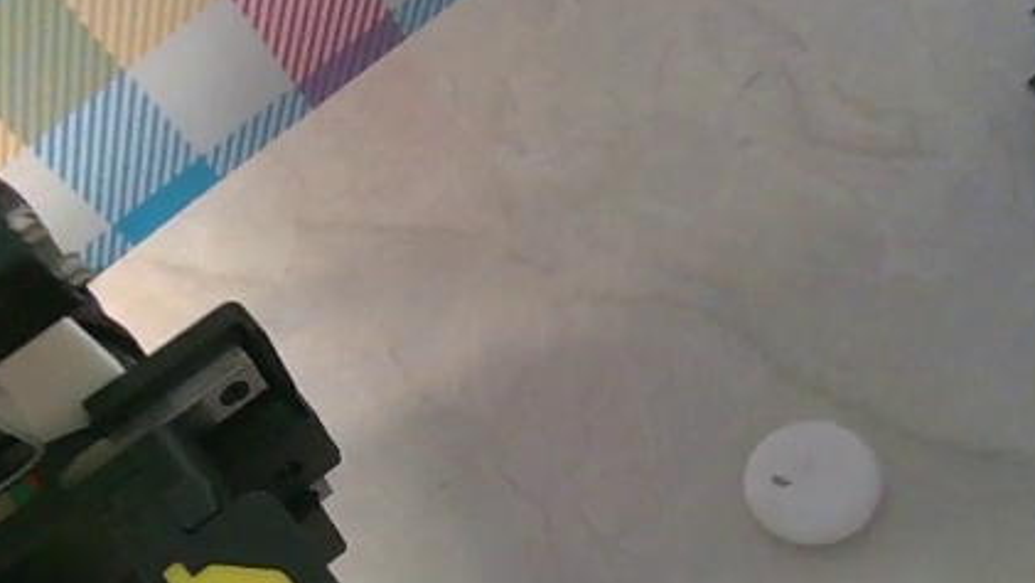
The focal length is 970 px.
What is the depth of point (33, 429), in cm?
16.5
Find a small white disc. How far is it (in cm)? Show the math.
Location: (810, 480)
Opposite edges: (814, 421), (814, 544)
Size in pixels = 544 − 421 = 123 px
Real size ≈ 4.8 cm
Depth = focal length × real size / size in pixels = 970 × 4.8 / 123 = 37.9 cm
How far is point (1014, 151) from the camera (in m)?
0.410
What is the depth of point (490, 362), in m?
0.486
